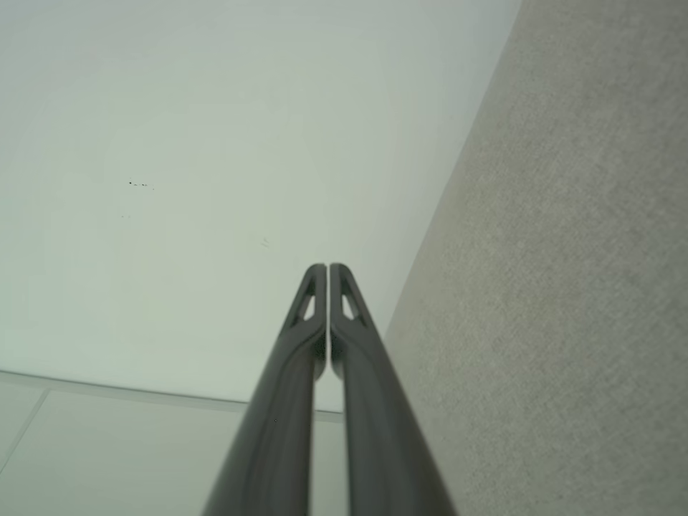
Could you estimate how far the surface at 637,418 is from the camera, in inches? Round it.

6 inches

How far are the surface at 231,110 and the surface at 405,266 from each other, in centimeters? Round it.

45 centimeters

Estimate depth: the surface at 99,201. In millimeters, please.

586 millimeters

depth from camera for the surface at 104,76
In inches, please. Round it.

20 inches

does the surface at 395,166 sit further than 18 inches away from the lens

Yes

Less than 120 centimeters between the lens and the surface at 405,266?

Yes

